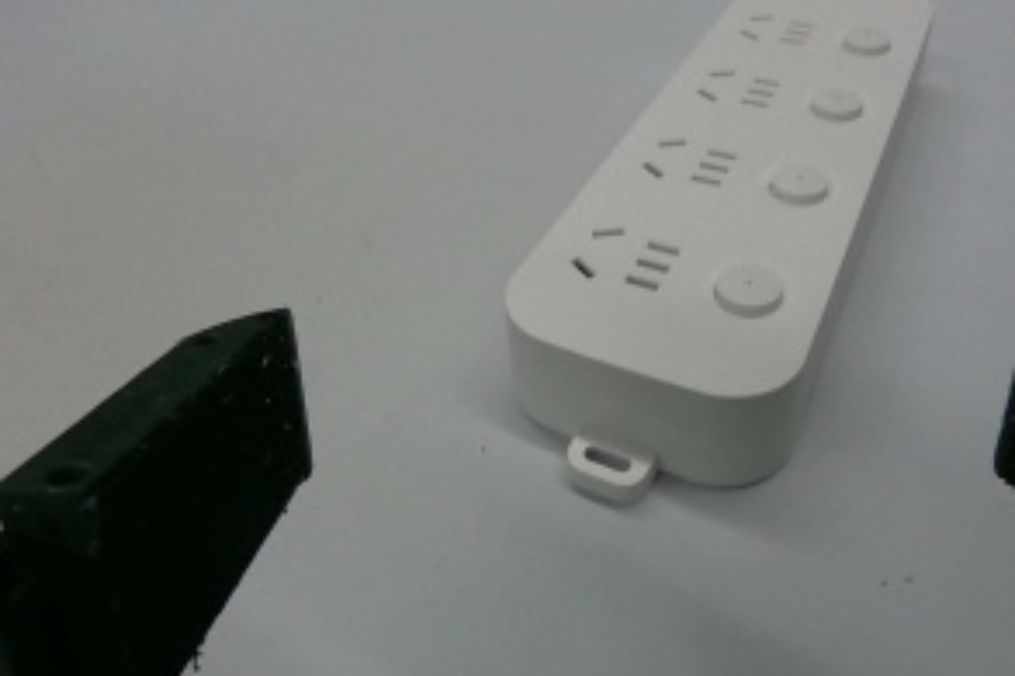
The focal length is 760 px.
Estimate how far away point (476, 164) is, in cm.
26.2
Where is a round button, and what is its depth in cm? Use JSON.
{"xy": [746, 286], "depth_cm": 16.3}
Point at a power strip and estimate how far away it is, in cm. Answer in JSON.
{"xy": [677, 286], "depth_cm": 16.8}
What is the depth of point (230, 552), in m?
0.08
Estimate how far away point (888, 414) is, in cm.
17.6
